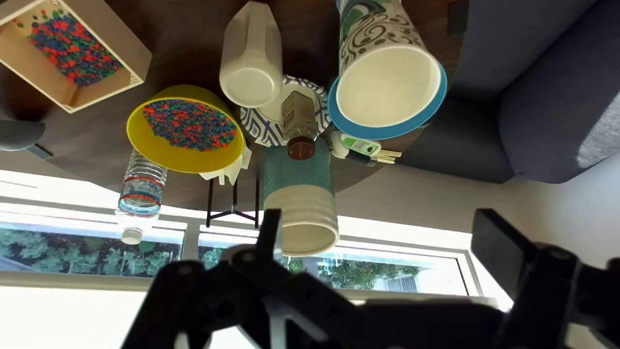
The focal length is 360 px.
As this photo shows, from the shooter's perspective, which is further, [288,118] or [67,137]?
[67,137]

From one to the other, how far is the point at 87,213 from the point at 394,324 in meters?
1.217

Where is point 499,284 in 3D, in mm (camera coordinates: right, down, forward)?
(72, 41, 137)

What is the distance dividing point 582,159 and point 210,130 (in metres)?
1.371

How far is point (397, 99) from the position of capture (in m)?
0.330

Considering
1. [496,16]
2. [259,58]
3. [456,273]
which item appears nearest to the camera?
[259,58]

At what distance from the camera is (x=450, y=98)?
1595mm

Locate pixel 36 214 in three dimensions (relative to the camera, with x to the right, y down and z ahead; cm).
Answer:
(-82.9, 11.3, 106.6)

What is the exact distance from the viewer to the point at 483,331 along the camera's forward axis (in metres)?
0.086

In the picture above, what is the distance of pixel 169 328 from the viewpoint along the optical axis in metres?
0.084

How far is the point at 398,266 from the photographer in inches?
58.92

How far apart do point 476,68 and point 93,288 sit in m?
1.585

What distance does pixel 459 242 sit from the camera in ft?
5.069

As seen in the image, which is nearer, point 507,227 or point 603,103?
point 507,227

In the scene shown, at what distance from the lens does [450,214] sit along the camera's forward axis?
1533 millimetres

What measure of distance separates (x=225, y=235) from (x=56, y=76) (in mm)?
872

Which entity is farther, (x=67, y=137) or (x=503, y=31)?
(x=503, y=31)

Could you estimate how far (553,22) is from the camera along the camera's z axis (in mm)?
1332

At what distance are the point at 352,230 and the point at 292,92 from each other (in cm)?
96.6

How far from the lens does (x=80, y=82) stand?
0.510 metres

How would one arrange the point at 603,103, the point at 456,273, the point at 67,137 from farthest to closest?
the point at 456,273 > the point at 603,103 > the point at 67,137

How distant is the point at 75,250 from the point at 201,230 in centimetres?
37.7

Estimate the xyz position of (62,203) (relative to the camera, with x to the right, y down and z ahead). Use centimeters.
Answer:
(-75.0, 7.9, 106.7)
